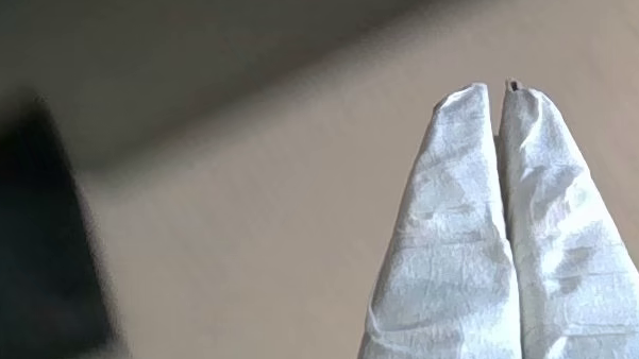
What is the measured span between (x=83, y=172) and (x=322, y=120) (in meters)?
0.185

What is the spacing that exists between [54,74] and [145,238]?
137mm

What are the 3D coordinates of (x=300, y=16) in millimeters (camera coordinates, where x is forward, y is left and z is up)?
(421, 11, 100)

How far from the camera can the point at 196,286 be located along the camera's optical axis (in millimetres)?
457

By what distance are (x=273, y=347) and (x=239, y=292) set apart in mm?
40

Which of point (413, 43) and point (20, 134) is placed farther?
point (20, 134)

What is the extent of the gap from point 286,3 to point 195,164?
11.9cm

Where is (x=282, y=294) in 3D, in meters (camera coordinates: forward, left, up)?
(0.428, 0.021, -0.070)

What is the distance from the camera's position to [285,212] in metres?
0.428

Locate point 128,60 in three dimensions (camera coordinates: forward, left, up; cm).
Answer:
(48.0, 12.6, 8.1)

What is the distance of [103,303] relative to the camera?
0.490 metres

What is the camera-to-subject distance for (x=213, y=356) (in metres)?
0.450

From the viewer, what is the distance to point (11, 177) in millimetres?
527

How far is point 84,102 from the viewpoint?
19.62 inches

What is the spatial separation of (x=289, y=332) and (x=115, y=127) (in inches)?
7.30

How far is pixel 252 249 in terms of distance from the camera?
43.8 centimetres

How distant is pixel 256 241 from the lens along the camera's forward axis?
0.437 meters

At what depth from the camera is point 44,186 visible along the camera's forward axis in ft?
1.685

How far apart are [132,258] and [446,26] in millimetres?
258
